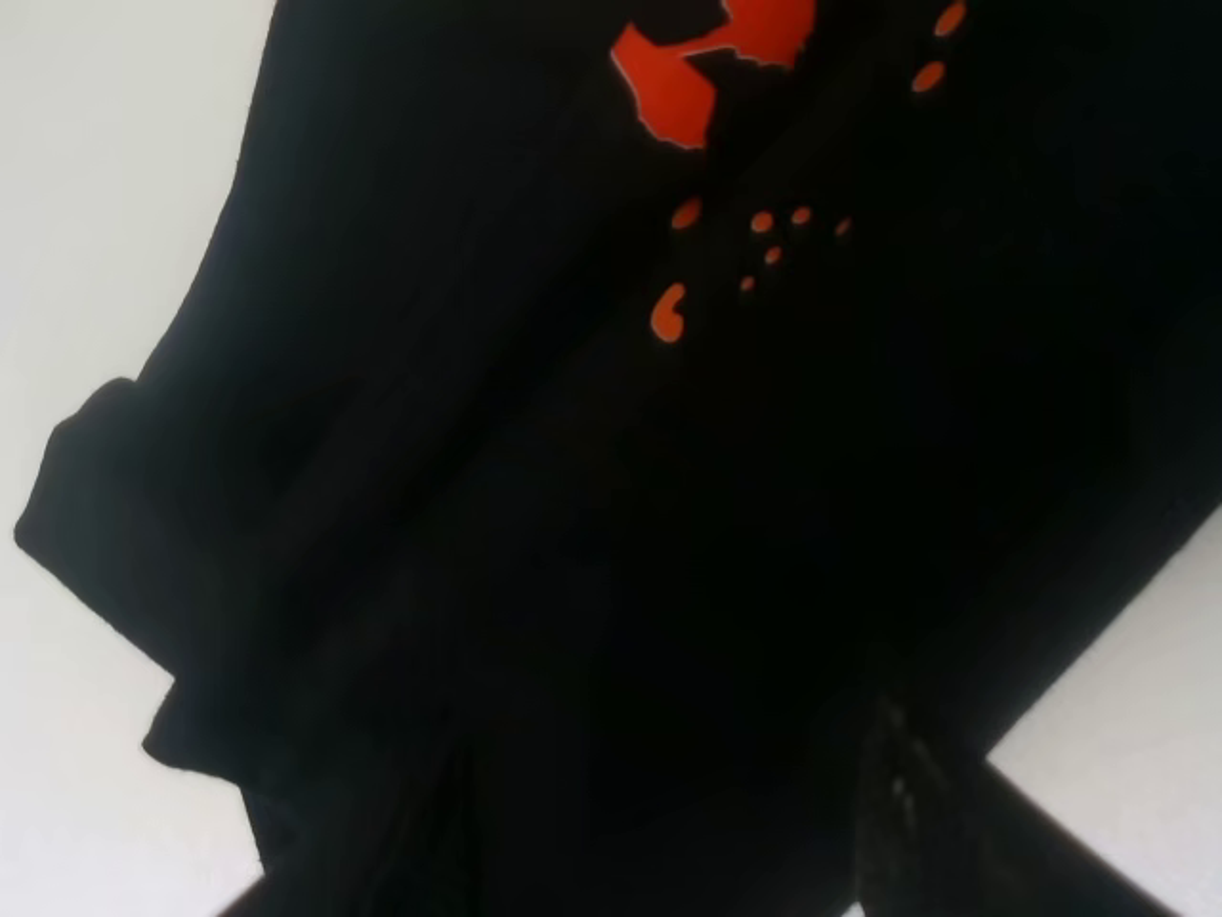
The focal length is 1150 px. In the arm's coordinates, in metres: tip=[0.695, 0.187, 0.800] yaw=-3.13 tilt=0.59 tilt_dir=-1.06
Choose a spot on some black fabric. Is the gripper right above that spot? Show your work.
Black fabric: pixel (409, 501)
Where the gripper would land: (751, 703)
Error right in the picture ≈ -0.056 m
Error up in the picture ≈ 0.032 m
Picture right, in the arm's axes = (cos(yaw), sin(yaw)) = (cos(-3.13), sin(-3.13)) = (-1.000, -0.012)
Picture up, in the arm's axes = (-sin(yaw), cos(yaw)) = (0.012, -1.000)
Move = error right * picture right + error up * picture up = -0.056 * (-1.000, -0.012) + 0.032 * (0.012, -1.000) = (0.056, -0.031) m
Target = tip + move = (0.695, 0.187) + (0.056, -0.031) = (0.751, 0.156) m
Length of the move = sqrt(0.056^2 + (-0.031)^2) = 0.064 m
Lined up (within 0.02 m)? 0.064 >= 0.02, so no
